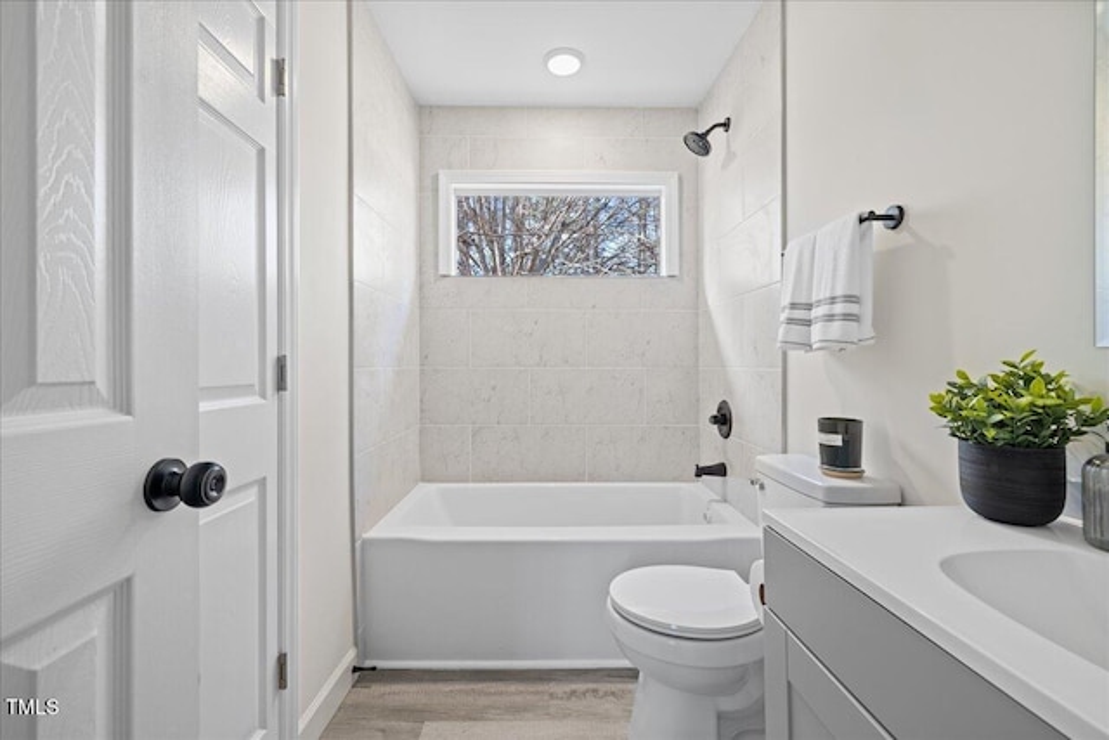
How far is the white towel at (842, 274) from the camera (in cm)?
135.7
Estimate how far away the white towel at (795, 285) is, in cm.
157.1
